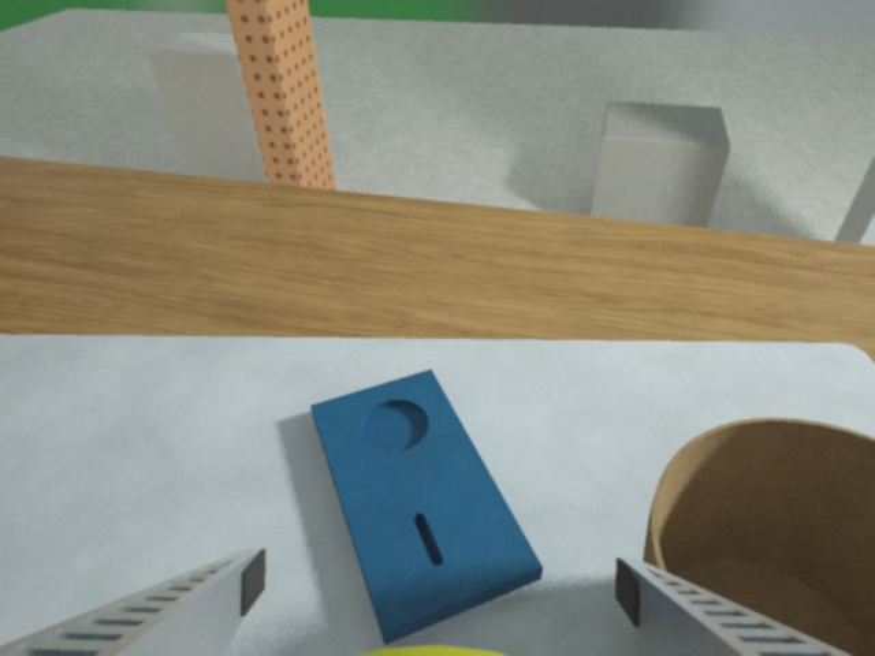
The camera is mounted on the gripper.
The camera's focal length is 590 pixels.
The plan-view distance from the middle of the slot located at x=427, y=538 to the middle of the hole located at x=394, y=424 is 0.066 m.
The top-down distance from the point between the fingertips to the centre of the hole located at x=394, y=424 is 0.132 m.
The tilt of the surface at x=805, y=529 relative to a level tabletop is 77°.
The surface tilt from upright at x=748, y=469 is 8°.
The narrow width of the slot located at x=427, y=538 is 0.005 m.
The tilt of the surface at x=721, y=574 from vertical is 90°.
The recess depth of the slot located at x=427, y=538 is 0.009 m.
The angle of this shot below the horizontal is 40°.
